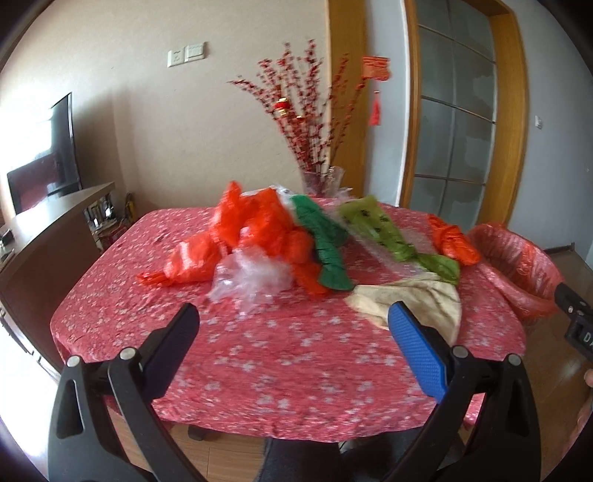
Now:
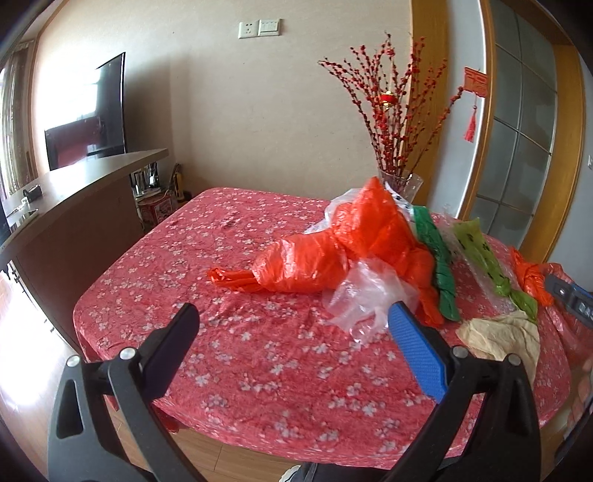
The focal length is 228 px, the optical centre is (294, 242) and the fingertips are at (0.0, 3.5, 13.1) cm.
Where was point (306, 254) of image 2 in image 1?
[195, 249]
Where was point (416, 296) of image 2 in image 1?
[290, 271]
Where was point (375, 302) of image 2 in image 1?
[242, 278]
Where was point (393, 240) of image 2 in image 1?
[270, 228]
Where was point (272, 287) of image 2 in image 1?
[179, 279]
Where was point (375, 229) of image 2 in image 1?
[237, 221]
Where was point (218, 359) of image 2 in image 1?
[142, 335]
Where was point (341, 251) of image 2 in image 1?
[220, 243]
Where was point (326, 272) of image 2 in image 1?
[209, 261]
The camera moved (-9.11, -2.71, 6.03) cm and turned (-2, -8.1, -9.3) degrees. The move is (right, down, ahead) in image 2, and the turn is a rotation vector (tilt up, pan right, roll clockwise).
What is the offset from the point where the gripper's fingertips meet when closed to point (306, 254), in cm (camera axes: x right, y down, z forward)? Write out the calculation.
In image 1: (195, 249)
Lens distortion: too large to triangulate
Depth by eye ~ 20.8 cm
Right of the camera = (x - centre x) * depth / focal length = (306 - 294) * 20.8 / 228 = 1.1 cm
Down from the camera = (y - centre y) * depth / focal length = (254 - 242) * 20.8 / 228 = 1.1 cm
Offset = (right, down, depth) - fingertips = (1.1, 1.1, 20.8) - (0.0, 3.5, 13.1) = (1.1, -2.4, 7.7) cm
Between the fingers? no
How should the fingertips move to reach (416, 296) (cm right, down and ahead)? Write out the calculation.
In image 1: (290, 271)
Lens distortion: too large to triangulate
Depth by eye ~ 19.0 cm
Right of the camera ~ 11.6 cm
Down from the camera ~ 5.2 cm
Offset = (right, down, depth) - fingertips = (11.6, 5.2, 19.0) - (0.0, 3.5, 13.1) = (11.6, 1.7, 5.9) cm
Between the fingers? no
